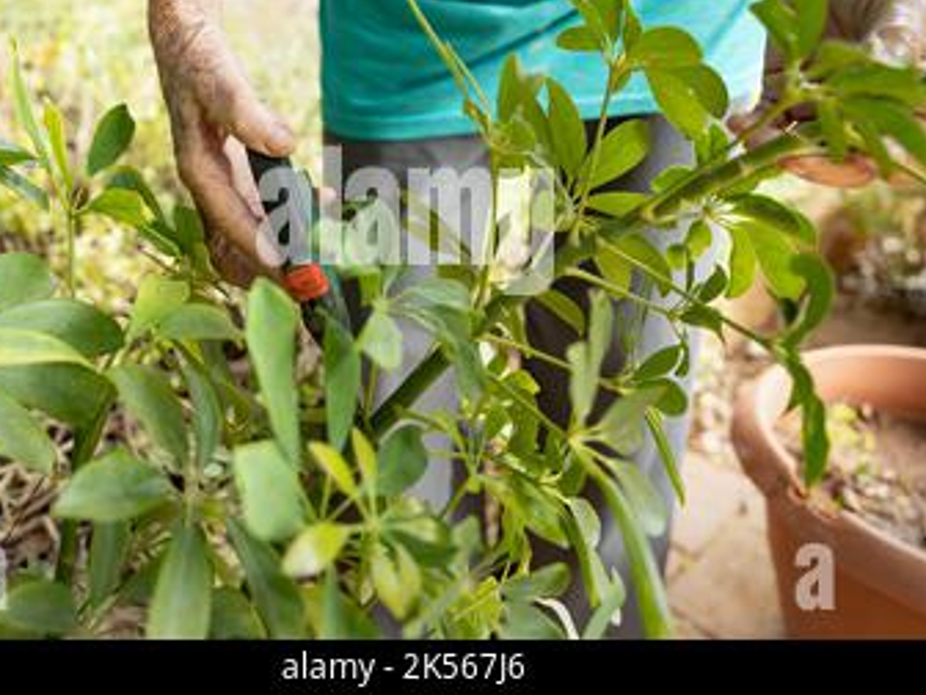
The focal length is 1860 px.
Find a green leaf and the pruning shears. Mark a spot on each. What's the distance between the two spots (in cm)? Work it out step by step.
Green leaf: pixel (276, 359), depth ≈ 104.1 cm
Pruning shears: pixel (301, 244), depth ≈ 137.7 cm
Gap across the image ≈ 6.7 cm
Depth gap = 137.7 − 104.1 = 33.6 cm
Distance = √(gap across the image² + depth gap²) = √(6.7² + 33.6²) = 34.3 cm
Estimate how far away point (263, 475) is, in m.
1.01
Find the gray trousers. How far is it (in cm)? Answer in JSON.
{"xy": [541, 337], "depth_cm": 195.7}
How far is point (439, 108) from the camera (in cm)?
183.6
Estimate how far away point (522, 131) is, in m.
1.17
